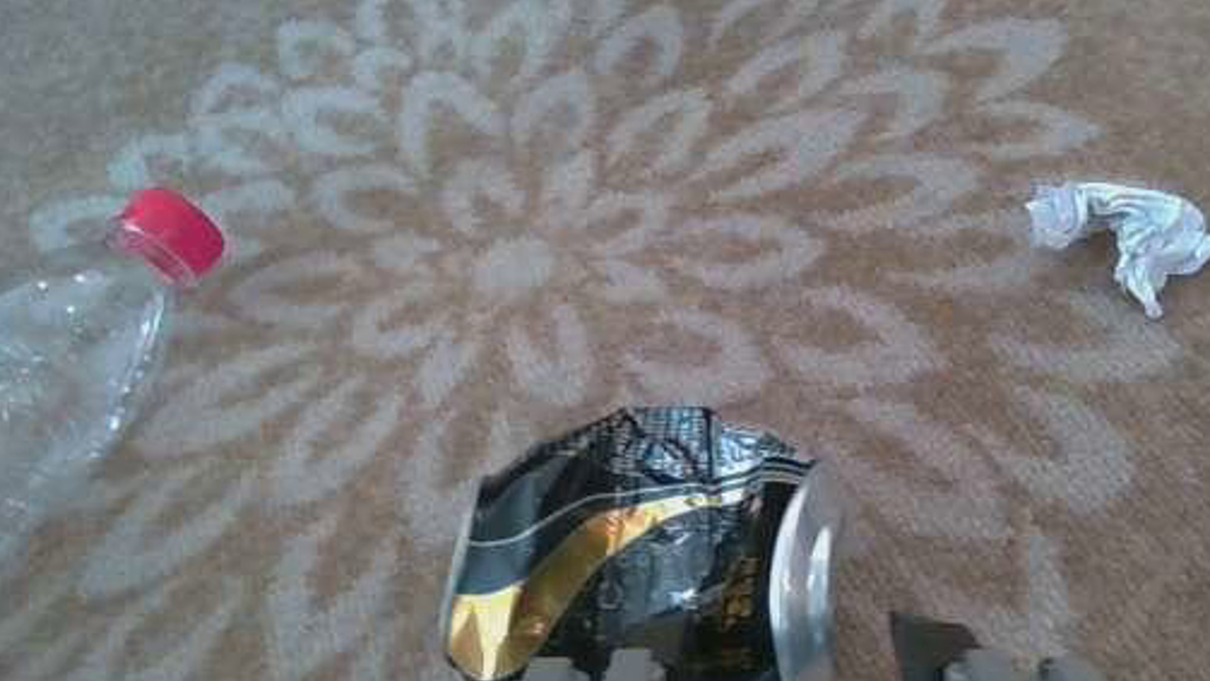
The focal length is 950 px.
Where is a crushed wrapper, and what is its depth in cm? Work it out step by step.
Pixel: (1163, 234)
Endpoints: (1052, 186), (1191, 272)
Span in pixels = sqrt((1191 - 1052)**2 + (272 - 186)**2) = 163 px
Real span ~ 5.1 cm
Distance = focal length * real span / span in pixels = 950 * 5.1 / 163 = 29.7 cm
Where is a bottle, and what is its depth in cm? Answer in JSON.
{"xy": [78, 326], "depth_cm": 35.2}
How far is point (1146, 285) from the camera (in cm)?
28.9
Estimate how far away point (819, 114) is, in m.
0.362
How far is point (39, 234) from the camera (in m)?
0.391
